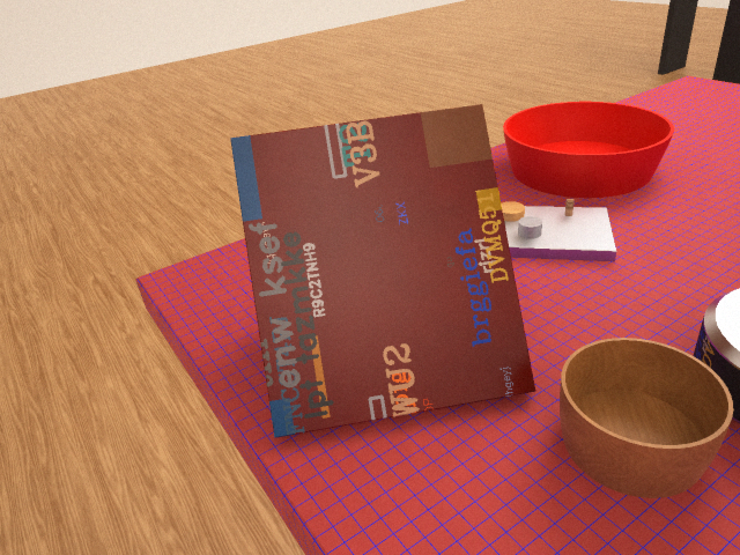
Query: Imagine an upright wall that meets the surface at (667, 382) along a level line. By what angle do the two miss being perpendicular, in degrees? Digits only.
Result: 84
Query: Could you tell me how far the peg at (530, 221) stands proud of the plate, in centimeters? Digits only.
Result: 1
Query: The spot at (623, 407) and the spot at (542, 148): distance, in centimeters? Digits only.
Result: 33
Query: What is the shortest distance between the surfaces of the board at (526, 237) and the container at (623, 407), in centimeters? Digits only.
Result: 12
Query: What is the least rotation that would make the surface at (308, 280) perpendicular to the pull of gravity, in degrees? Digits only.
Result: 53
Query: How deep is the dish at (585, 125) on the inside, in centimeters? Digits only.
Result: 3
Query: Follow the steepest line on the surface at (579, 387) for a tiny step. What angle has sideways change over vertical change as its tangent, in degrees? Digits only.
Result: 8
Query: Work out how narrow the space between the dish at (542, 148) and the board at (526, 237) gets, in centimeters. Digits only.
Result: 3
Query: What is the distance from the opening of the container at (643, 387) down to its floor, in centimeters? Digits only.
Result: 3
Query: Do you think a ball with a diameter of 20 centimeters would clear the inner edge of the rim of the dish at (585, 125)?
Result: no
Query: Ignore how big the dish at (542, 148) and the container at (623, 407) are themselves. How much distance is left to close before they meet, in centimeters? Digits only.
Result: 21
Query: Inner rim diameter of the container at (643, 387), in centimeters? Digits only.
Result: 6
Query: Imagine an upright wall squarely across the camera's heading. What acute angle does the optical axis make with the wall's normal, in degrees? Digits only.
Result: 32
